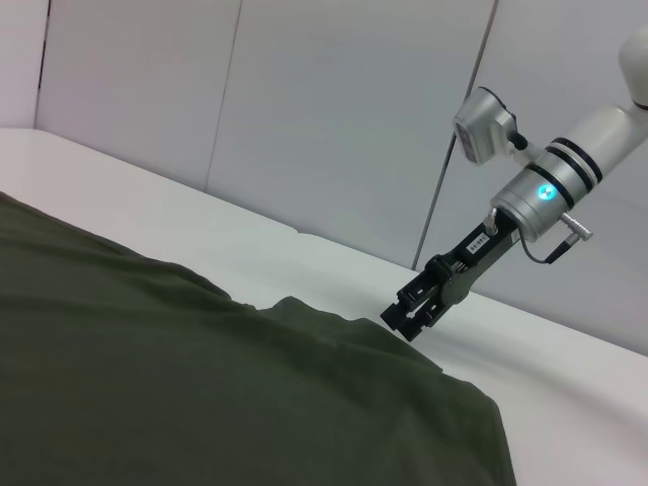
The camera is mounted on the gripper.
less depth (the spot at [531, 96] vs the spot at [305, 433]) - the spot at [305, 433]
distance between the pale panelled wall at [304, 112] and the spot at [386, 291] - 322mm
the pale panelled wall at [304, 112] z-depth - 936mm
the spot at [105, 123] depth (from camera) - 1097mm
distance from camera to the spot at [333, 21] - 893mm
